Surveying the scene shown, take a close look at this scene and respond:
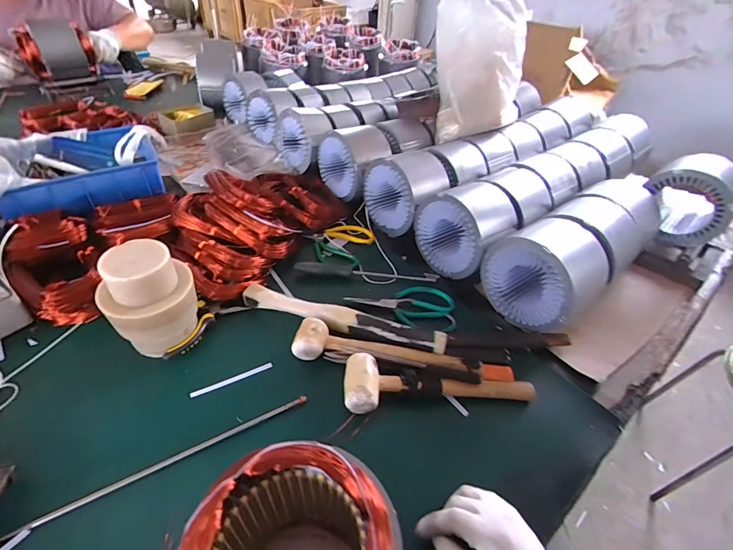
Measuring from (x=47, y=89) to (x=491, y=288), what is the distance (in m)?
1.45

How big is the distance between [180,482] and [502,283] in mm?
528

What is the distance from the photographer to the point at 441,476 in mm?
446

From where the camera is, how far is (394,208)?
0.77 meters

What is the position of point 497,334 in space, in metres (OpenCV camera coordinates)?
(0.217, 0.098, 0.626)

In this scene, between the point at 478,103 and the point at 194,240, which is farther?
the point at 478,103

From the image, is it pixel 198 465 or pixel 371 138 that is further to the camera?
pixel 371 138

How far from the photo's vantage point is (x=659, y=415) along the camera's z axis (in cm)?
151.5

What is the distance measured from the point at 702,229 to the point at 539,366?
0.52 m

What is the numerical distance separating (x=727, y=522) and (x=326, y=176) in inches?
61.27

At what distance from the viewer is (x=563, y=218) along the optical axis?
0.63 metres

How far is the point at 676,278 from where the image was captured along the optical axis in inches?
30.40

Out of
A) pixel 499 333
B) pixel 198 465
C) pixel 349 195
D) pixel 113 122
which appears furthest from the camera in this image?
pixel 113 122

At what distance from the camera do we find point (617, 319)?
2.236 feet

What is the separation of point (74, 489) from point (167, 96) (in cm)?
131.5

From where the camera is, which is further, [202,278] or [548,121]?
[548,121]

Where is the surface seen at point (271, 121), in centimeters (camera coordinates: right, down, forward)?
(-25.1, -40.7, 100.1)

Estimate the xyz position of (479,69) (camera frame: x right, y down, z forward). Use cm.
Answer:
(28.1, -51.0, 94.0)

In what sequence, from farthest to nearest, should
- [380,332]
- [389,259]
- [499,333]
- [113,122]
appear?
[113,122]
[389,259]
[499,333]
[380,332]

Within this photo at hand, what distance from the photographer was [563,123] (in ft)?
3.53

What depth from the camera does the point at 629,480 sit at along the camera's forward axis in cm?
123.6

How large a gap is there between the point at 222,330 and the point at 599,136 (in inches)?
41.61

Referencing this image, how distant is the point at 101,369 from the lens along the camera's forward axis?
532 mm
